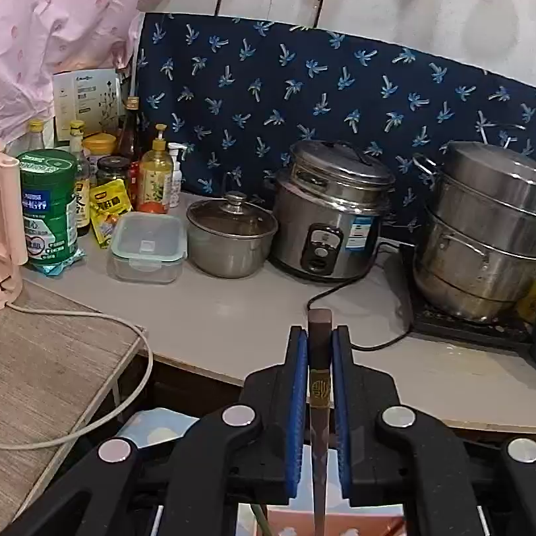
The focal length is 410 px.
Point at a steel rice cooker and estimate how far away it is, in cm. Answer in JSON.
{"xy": [334, 194], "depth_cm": 78.5}
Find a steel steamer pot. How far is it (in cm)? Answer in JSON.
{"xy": [495, 209], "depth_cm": 66.9}
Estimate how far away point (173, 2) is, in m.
0.99
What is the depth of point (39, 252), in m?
0.61
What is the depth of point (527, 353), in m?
0.78
